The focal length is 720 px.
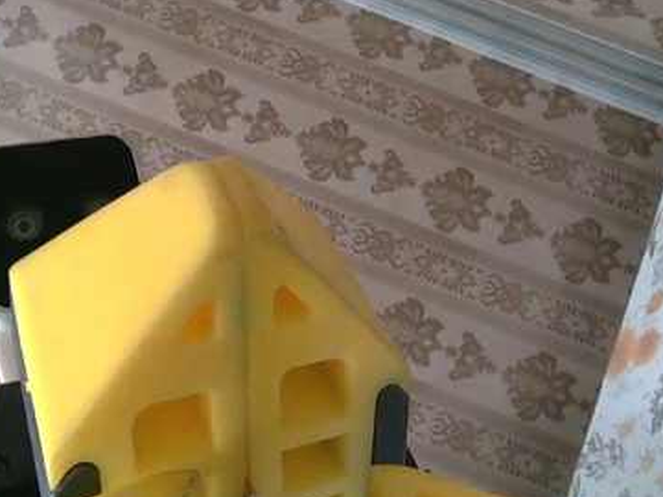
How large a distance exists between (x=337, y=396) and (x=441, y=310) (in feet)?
2.04

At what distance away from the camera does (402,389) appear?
10.2 cm

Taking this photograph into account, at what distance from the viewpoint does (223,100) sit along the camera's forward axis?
724 mm

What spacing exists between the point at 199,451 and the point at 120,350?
0.02 m

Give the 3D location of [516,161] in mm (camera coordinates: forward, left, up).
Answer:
(740, -185, 89)

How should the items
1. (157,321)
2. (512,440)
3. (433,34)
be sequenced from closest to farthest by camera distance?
(157,321)
(512,440)
(433,34)

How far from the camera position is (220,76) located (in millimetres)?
727

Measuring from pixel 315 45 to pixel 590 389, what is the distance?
0.43 metres

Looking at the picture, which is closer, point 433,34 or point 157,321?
point 157,321

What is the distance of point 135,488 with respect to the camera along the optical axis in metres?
0.08

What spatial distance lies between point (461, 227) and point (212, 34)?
1.056 ft

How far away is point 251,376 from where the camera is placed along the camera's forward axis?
88 millimetres

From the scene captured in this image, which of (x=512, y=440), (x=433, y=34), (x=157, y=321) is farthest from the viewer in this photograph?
(x=433, y=34)

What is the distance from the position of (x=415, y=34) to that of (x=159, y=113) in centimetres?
27.8

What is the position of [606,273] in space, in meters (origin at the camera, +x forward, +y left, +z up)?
(0.730, -0.270, -0.024)

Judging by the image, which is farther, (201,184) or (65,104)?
(65,104)

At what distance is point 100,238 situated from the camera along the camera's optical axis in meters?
0.09

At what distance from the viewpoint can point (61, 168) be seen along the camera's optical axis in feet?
0.57

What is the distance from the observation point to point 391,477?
87 mm

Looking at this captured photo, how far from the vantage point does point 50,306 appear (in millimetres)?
90

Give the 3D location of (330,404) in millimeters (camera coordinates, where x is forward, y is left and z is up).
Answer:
(99, 0, -21)

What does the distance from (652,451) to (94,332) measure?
51.3cm

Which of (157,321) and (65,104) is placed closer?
(157,321)
